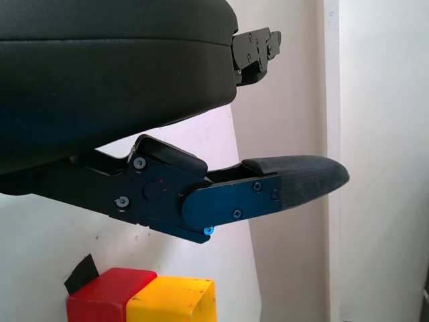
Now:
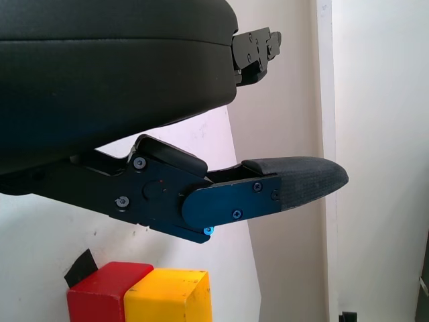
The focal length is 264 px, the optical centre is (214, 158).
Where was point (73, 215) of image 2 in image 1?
[75, 219]
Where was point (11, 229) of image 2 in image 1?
[11, 233]
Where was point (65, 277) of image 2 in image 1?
[65, 283]
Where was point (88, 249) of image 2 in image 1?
[89, 255]
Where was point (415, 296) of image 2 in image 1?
[418, 306]
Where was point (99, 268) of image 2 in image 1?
[100, 274]
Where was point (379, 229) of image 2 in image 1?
[383, 237]
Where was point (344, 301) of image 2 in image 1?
[346, 310]
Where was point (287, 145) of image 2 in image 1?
[291, 150]
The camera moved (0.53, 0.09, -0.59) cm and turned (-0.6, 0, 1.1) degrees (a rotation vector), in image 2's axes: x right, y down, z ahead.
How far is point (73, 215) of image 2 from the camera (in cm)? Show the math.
Match in image 1: (75, 219)
Lens distortion: small
Corrected for the turn = (75, 219) rotated by (0.6, 0, -1.1) degrees = (77, 219)
Disparity in x = 77 - 73 = 4 px, too small to triangulate
Estimated depth: about 16.9 cm
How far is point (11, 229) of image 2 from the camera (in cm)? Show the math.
Match in image 1: (11, 233)
Lens distortion: small
Corrected for the turn = (11, 233) rotated by (0.6, 0, -1.1) degrees = (13, 234)
Disparity in y = 234 - 229 = 5 px, too small to triangulate
Estimated depth: about 13.5 cm
